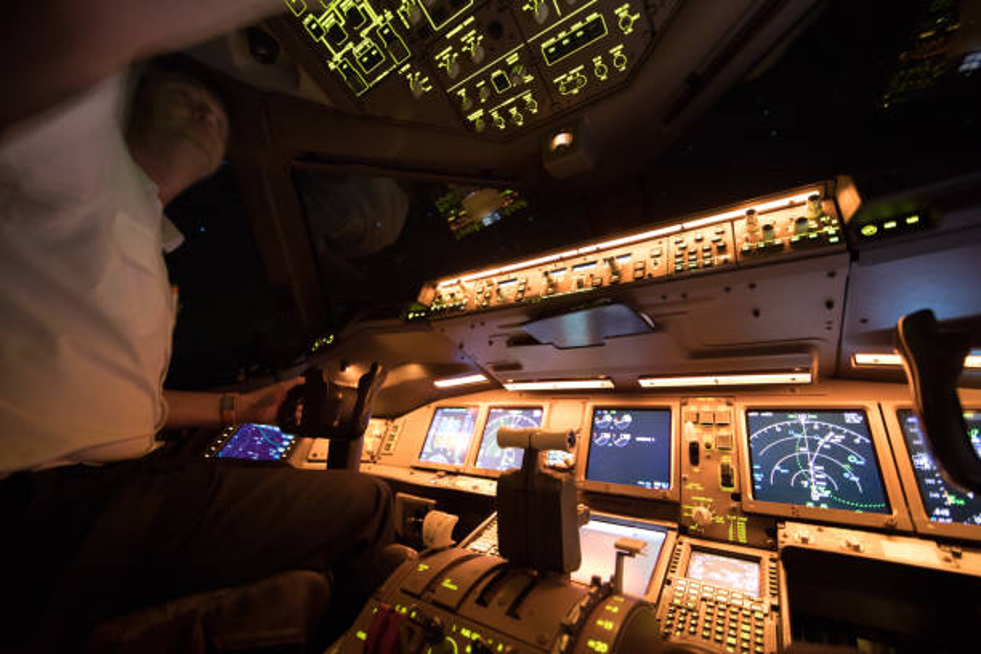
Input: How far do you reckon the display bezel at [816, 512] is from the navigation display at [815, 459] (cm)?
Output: Approx. 8.2 cm
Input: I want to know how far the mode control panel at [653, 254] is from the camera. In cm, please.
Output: Approx. 71.6 cm
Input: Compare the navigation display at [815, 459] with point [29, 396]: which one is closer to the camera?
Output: Point [29, 396]
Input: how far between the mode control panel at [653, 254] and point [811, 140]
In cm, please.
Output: Approx. 43.9 cm
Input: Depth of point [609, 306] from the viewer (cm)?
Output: Approx. 71.7 cm
